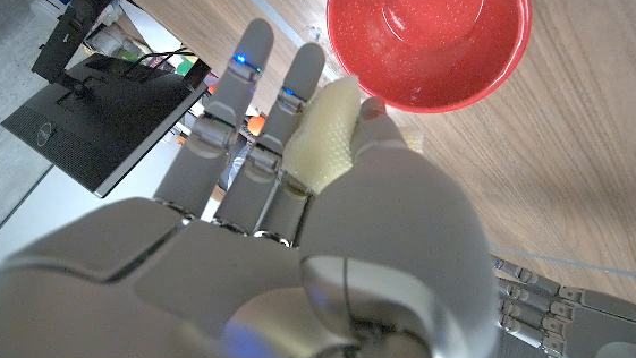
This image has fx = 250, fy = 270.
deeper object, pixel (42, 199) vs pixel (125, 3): pixel (42, 199)
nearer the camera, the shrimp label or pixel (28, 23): shrimp label not visible
